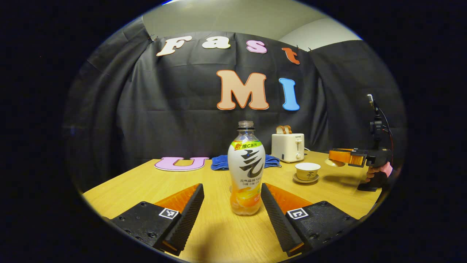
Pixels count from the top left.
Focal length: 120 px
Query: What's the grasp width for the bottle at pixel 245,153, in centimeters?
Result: About 5.3 cm.
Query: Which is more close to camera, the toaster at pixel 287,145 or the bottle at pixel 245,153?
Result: The bottle is nearer.
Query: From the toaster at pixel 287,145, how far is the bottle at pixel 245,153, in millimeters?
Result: Roughly 538 mm in a straight line.
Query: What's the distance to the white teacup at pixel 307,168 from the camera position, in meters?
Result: Depth: 0.321 m.
